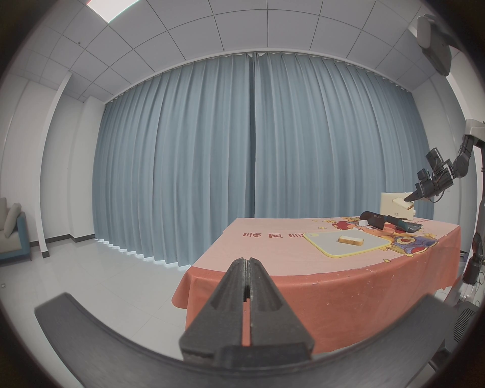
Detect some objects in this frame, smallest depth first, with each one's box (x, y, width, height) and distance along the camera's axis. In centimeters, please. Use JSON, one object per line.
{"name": "white cutting board", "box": [304, 229, 87, 29], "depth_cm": 34.0}
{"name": "blue curtain", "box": [93, 54, 161, 211], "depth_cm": 139.4}

